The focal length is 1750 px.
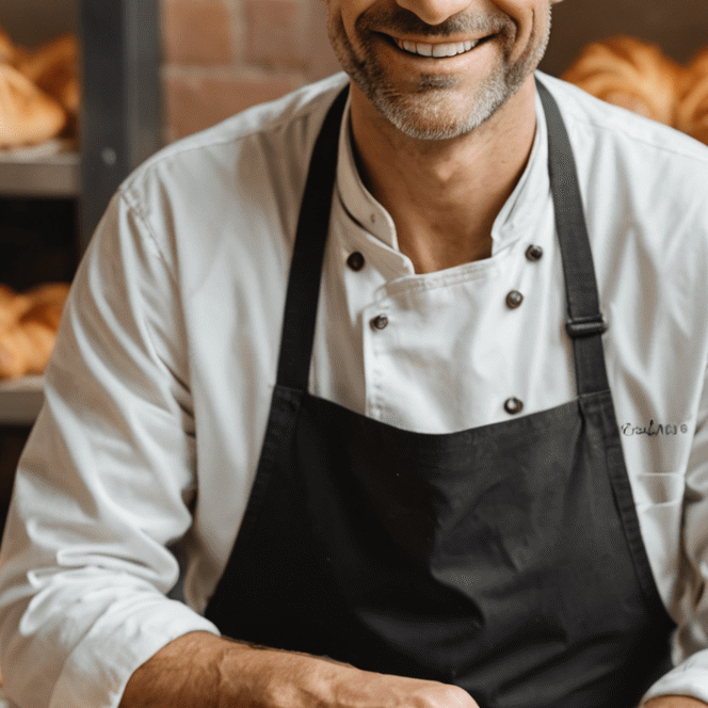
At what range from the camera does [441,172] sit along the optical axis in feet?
5.94

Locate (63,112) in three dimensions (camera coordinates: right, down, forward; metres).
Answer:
(-0.48, -0.40, 2.98)

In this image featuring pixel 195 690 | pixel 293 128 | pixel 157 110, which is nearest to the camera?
pixel 195 690

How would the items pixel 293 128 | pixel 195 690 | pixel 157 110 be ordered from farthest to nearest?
pixel 157 110, pixel 293 128, pixel 195 690

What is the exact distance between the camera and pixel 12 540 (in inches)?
73.0

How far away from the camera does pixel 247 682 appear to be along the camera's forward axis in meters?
1.62

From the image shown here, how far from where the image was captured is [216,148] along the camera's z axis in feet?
6.40

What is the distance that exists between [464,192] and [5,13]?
180 centimetres

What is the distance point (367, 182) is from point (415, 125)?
0.18 metres

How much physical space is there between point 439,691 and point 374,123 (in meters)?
0.65

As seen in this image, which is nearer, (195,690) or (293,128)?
(195,690)

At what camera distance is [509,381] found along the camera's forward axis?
184 cm

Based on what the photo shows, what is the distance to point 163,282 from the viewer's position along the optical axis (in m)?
1.88

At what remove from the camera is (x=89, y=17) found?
2778mm

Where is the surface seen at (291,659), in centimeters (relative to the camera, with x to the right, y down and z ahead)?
(-6, 28, 163)

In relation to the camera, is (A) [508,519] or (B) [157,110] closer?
(A) [508,519]

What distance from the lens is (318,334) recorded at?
1883 mm

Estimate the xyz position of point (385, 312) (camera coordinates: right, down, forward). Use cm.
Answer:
(3, -4, 184)

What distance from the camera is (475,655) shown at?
181cm

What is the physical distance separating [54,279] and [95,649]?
1.77 m

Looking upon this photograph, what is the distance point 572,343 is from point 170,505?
457 millimetres

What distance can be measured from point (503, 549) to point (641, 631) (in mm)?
199
